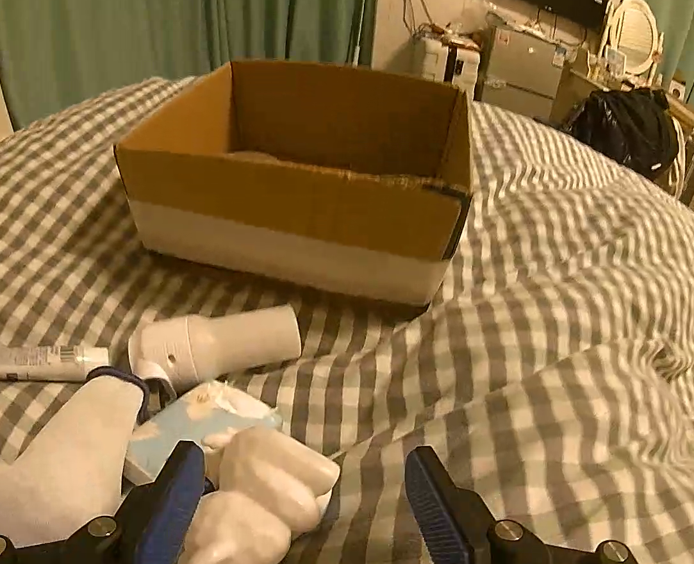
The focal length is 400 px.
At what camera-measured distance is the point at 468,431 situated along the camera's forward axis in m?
0.147

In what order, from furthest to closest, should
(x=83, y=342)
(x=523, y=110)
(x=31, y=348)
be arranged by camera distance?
1. (x=523, y=110)
2. (x=83, y=342)
3. (x=31, y=348)

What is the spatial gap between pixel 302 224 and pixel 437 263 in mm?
81

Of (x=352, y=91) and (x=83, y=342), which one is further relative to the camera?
(x=352, y=91)

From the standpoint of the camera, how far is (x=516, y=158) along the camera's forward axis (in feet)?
1.370

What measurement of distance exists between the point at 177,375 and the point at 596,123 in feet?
4.952

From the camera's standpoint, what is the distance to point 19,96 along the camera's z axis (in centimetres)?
65.8

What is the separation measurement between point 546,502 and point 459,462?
38mm

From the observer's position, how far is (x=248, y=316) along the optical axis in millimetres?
224

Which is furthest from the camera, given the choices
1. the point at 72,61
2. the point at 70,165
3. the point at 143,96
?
the point at 72,61

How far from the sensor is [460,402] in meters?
0.179

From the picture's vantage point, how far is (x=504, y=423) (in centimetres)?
14.2

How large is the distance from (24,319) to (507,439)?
0.281m

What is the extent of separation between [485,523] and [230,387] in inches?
6.06

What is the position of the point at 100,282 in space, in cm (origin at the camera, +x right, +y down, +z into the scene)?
(-17.7, -0.6, 24.7)

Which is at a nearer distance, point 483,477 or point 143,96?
point 483,477

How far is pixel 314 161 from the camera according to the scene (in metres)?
0.396

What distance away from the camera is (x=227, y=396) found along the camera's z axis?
0.614ft

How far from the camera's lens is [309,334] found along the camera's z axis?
0.252 meters

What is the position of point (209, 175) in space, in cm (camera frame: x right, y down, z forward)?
(-7.6, -6.3, 21.0)

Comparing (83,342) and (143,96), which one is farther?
(143,96)

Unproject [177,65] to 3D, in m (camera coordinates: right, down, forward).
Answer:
(-0.765, -1.084, 1.571)

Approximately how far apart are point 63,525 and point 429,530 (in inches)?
4.96
